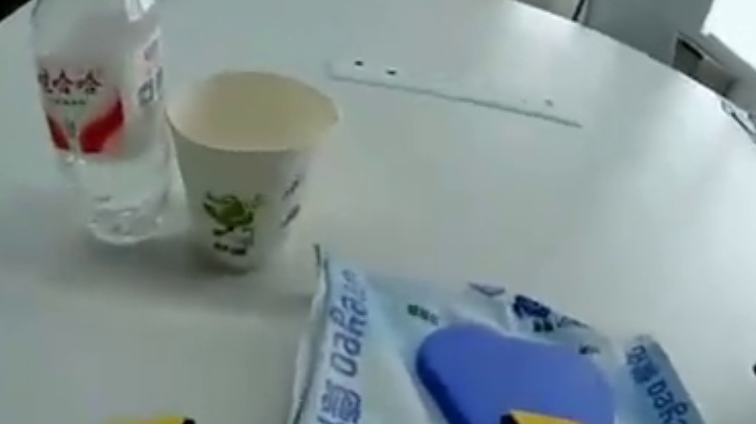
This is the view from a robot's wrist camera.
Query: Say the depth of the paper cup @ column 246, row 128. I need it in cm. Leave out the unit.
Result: 20.3
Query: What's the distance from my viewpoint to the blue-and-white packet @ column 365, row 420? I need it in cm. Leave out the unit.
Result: 13.8
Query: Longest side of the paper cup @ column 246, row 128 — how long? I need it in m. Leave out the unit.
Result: 0.089
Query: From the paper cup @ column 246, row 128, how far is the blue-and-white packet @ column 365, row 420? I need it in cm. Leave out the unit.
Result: 14.3
